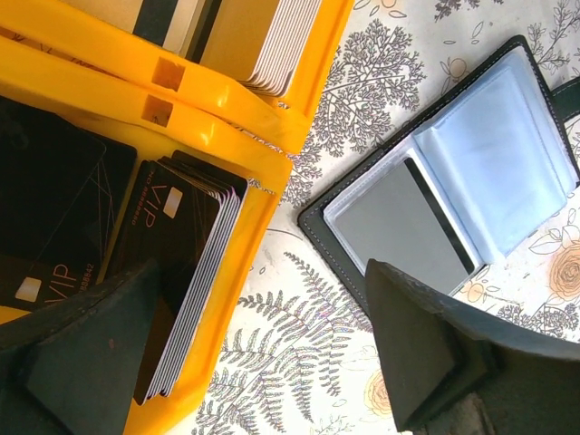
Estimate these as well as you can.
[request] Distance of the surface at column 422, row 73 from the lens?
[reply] about 0.21 m
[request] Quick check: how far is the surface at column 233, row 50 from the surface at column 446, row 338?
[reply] about 0.12 m
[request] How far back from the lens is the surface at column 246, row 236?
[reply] about 0.15 m
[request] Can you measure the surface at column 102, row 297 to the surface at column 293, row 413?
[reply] about 0.17 m
